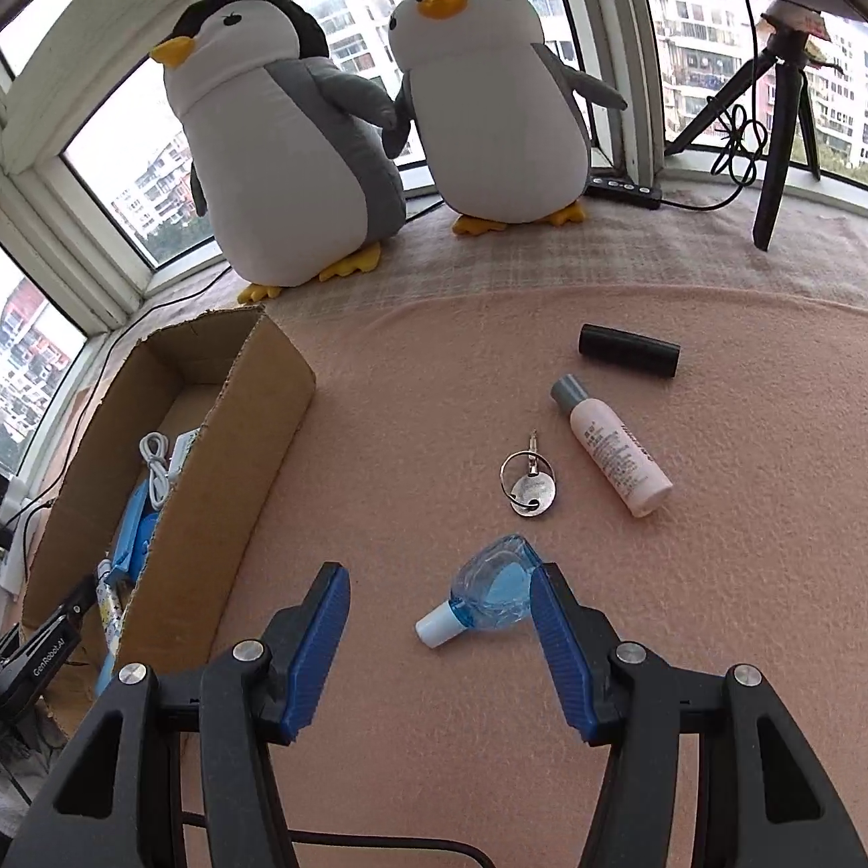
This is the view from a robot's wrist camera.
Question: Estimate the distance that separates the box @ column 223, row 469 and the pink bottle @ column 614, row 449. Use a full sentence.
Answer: The distance separating the box @ column 223, row 469 and the pink bottle @ column 614, row 449 is roughly 176 mm.

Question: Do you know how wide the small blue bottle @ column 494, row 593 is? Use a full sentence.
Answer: A grasp on the small blue bottle @ column 494, row 593 requires a jaw opening of about 29 mm.

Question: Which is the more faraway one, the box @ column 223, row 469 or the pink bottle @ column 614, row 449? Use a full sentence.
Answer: Measured from the camera, the farther of the box @ column 223, row 469 and the pink bottle @ column 614, row 449 is the box.

